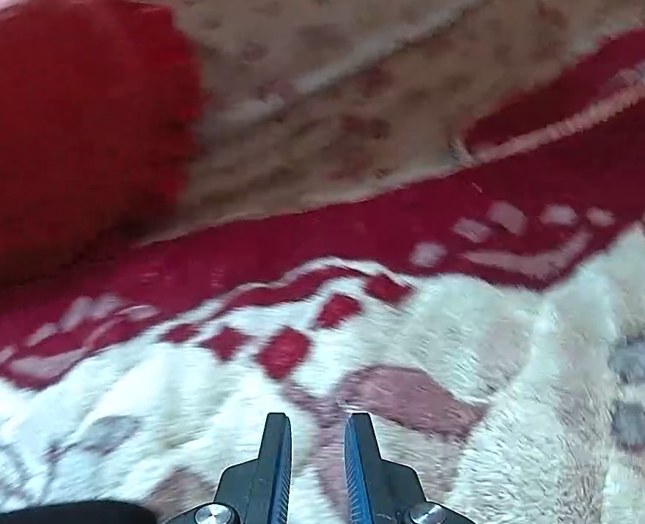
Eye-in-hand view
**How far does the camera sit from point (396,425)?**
15.6 cm.

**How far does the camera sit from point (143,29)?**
33.2 cm.

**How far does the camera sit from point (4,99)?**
28.9 cm.

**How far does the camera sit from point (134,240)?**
39.5 cm.

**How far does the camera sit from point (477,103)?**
42.0 cm.

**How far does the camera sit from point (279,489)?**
8.7 cm.

